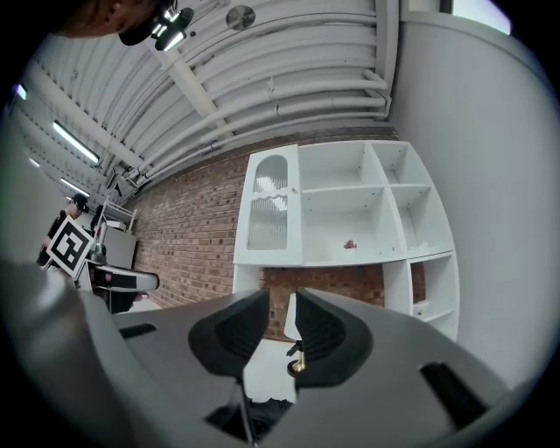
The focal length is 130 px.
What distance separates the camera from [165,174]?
182.5 cm

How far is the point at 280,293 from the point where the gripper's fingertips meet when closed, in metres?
0.76

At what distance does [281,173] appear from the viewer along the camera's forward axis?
655 mm

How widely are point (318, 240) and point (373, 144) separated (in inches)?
25.62

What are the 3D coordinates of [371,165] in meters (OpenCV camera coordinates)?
(0.484, -0.312, 0.606)

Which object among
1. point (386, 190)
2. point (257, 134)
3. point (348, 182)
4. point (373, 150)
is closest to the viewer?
point (386, 190)

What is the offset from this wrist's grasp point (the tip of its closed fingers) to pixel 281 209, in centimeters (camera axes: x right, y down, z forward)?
(0.2, -11.3, 47.3)

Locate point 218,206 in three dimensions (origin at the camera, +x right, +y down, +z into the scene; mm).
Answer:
(-599, -160, 1159)

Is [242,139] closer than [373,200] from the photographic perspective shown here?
No

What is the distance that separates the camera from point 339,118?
1096mm

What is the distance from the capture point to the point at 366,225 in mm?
700

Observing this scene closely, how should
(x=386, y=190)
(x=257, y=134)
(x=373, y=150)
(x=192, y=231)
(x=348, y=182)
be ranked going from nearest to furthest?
(x=386, y=190) → (x=373, y=150) → (x=348, y=182) → (x=192, y=231) → (x=257, y=134)

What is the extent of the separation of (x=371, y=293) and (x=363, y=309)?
2.668ft

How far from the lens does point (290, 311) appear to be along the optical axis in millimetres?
502

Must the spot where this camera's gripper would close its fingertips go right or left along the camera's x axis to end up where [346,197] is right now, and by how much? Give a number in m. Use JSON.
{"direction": "right", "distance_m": 0.328}

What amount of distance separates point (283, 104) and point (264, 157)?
79.7 centimetres

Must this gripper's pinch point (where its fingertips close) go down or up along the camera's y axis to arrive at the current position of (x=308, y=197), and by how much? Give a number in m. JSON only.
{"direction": "up", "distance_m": 0.178}

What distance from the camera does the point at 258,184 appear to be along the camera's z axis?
2.199 ft

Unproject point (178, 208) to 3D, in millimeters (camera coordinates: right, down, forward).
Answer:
(-1248, -175, 1353)

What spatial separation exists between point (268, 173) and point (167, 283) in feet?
4.76

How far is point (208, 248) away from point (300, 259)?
0.88 meters

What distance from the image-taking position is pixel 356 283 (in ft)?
2.18

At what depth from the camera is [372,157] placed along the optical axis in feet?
1.91

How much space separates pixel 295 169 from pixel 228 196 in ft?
2.54

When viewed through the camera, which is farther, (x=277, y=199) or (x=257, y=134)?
(x=257, y=134)

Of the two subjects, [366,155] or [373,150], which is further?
[366,155]

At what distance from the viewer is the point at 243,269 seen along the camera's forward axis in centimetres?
60.3
